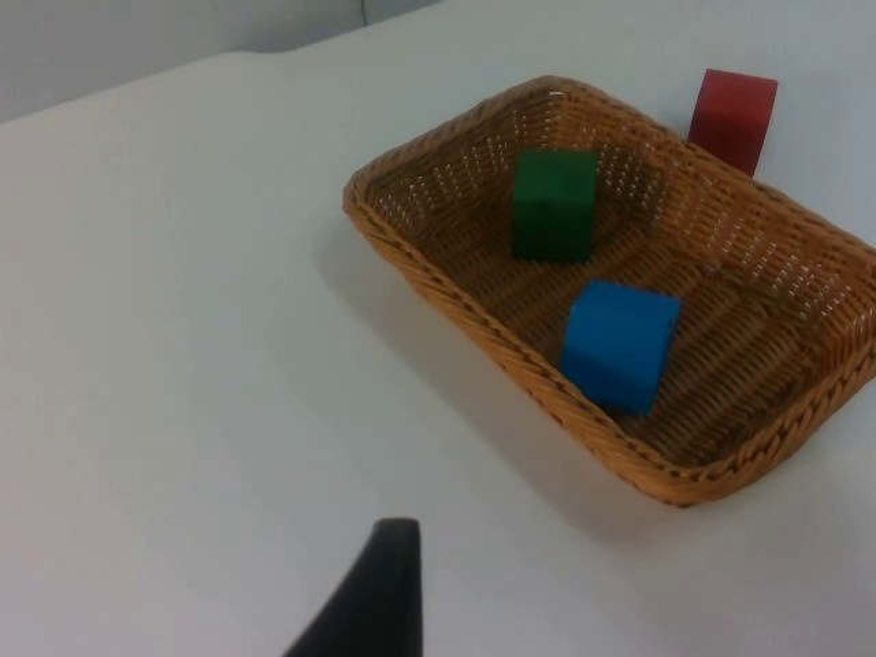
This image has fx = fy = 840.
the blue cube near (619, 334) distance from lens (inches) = 16.6
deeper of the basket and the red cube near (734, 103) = red cube
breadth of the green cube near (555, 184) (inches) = 1.9
